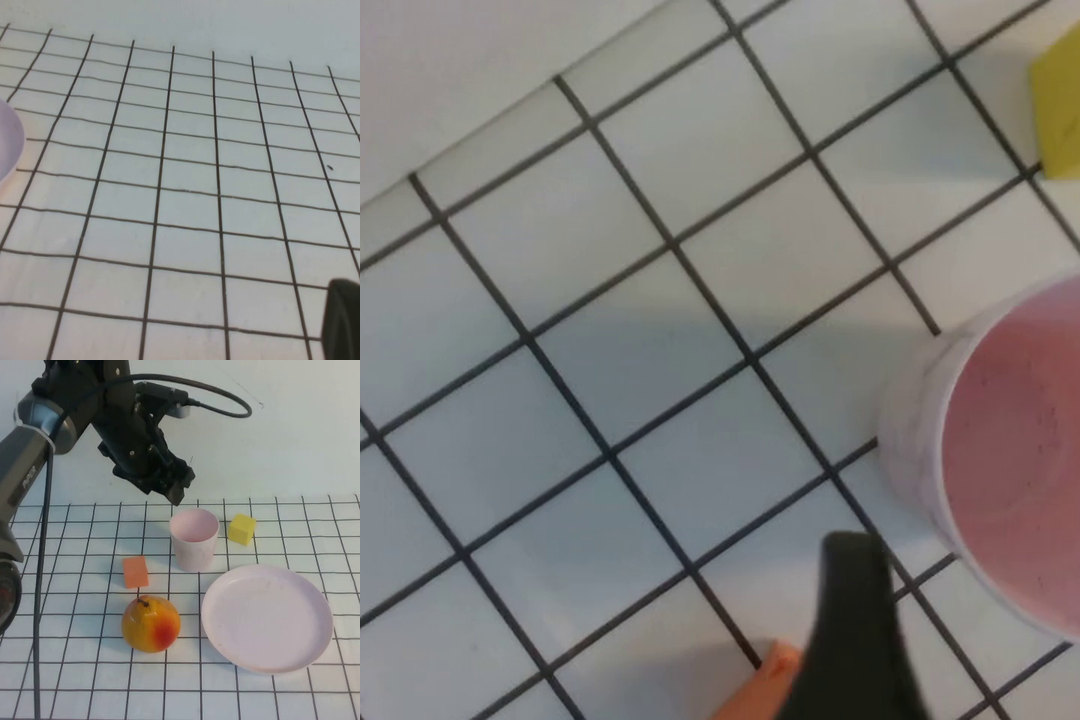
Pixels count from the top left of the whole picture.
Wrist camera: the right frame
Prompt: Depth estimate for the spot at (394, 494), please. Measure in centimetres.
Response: roughly 26.0 centimetres

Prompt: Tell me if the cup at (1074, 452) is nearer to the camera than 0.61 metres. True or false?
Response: true

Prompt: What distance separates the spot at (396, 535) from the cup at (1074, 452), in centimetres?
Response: roughly 19.5 centimetres

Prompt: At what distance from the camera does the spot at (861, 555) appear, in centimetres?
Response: roughly 10.3 centimetres

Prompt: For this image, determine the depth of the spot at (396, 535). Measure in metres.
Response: roughly 0.260 metres

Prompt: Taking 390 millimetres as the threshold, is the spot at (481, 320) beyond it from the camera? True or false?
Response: false

